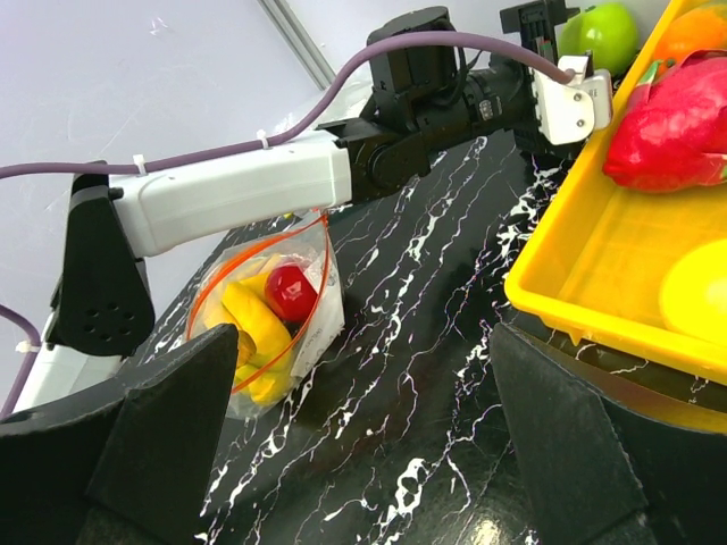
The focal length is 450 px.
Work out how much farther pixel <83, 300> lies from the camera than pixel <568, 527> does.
207 mm
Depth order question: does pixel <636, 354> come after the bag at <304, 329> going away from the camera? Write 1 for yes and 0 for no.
0
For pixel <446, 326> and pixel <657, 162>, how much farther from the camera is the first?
92 mm
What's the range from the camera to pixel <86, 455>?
70 mm
